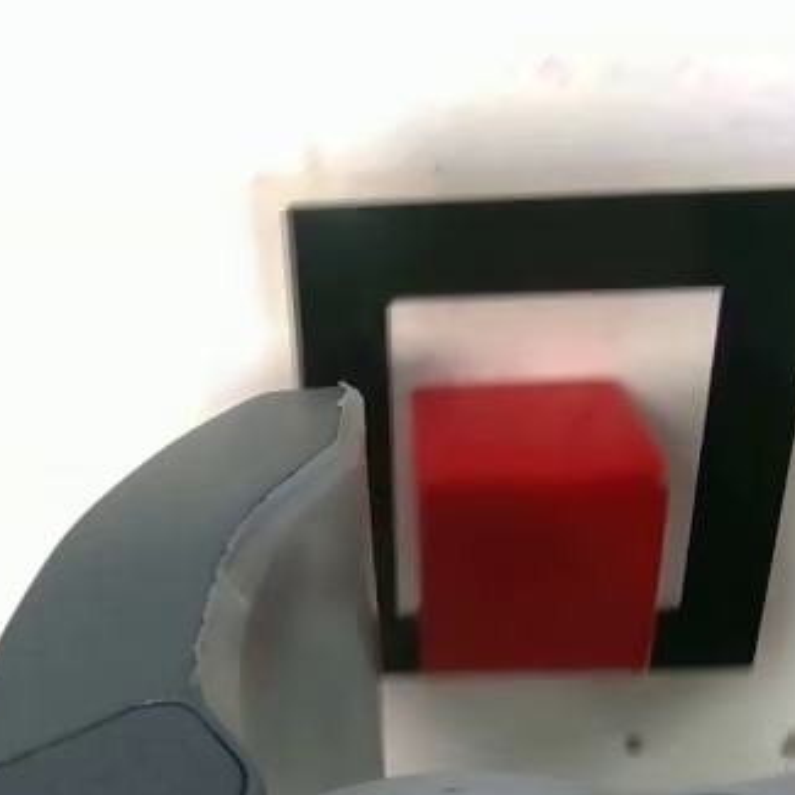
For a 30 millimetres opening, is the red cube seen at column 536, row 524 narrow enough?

nope

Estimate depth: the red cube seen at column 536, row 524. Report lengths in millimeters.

157

